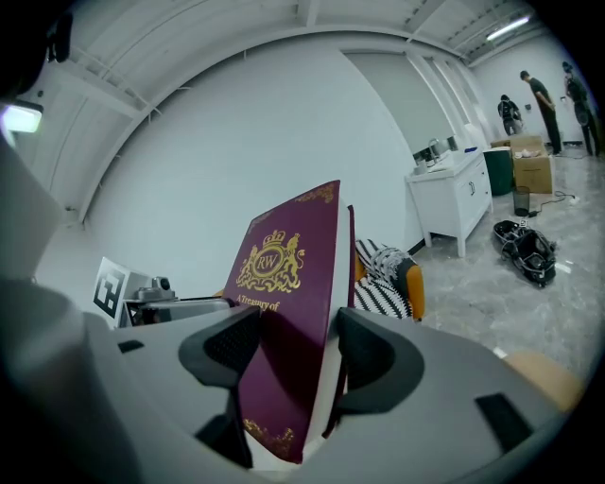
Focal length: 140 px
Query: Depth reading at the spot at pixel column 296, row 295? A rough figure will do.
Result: about 10 cm
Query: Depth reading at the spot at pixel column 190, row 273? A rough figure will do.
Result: about 115 cm
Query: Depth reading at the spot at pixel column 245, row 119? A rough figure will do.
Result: about 94 cm
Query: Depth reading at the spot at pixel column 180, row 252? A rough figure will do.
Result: about 110 cm
